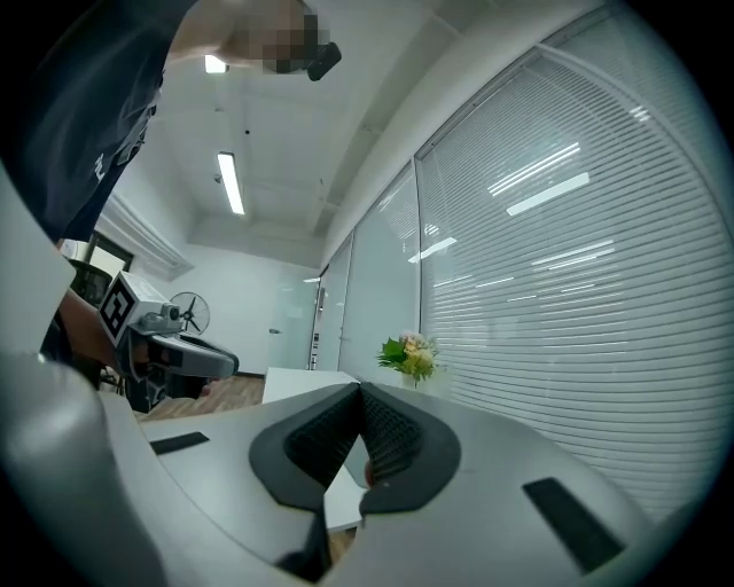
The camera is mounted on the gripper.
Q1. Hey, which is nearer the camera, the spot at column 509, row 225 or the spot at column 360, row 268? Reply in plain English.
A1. The spot at column 509, row 225, I think.

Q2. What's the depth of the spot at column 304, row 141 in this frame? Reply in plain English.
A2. It's 1.51 m away.

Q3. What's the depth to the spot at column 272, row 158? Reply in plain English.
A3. Approximately 1.68 m.

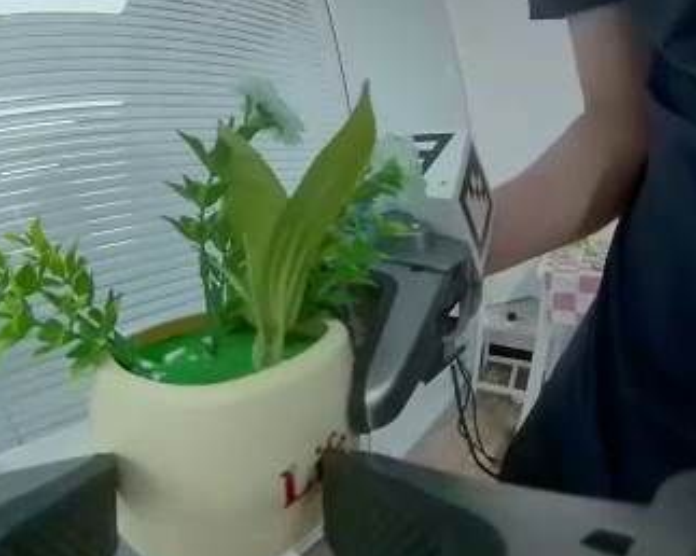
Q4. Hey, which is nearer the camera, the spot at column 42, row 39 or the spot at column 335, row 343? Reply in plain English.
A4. The spot at column 335, row 343, I think.

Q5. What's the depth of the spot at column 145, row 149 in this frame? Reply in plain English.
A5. It's 0.42 m away.

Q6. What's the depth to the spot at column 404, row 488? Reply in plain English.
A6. Approximately 0.07 m.

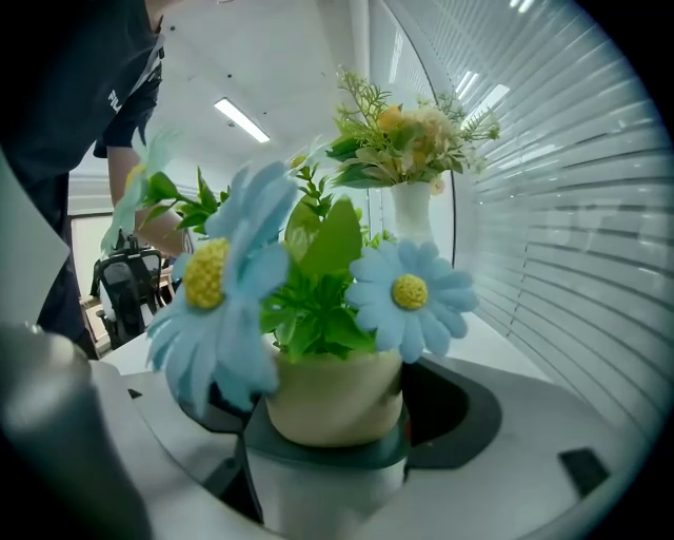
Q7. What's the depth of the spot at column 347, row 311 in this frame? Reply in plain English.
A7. It's 0.08 m away.

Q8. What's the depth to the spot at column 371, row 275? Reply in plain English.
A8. Approximately 0.08 m.

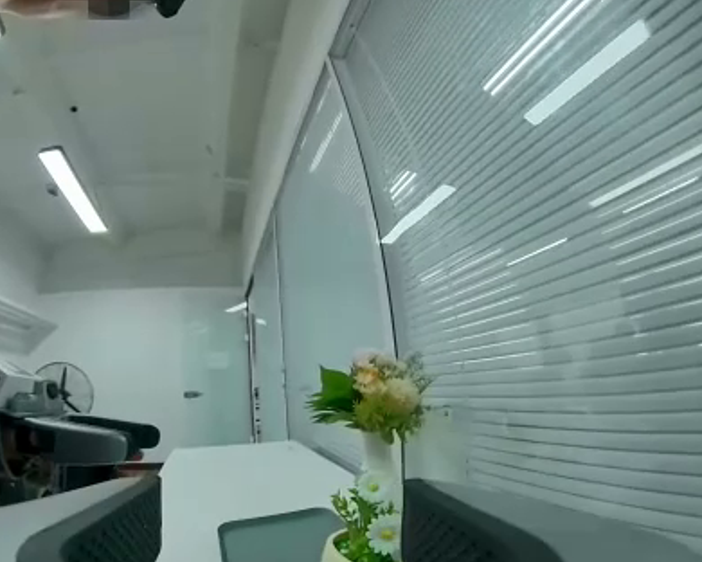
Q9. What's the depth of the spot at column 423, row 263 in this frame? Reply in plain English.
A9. It's 0.57 m away.

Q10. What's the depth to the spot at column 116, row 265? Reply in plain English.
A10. Approximately 2.41 m.

